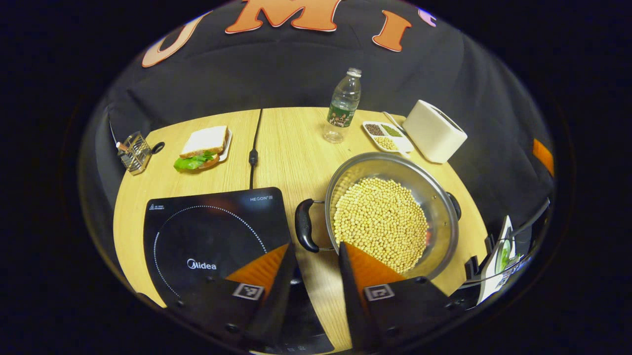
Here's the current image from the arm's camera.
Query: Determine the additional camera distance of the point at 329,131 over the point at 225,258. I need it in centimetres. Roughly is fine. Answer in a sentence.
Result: It's 23 centimetres farther away.
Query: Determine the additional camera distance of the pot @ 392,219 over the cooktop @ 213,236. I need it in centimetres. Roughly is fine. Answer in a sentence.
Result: It's 11 centimetres farther away.
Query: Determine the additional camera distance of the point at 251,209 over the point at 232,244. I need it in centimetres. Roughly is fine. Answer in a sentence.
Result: It's 4 centimetres farther away.
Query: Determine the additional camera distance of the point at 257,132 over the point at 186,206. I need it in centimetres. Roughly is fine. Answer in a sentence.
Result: It's 20 centimetres farther away.
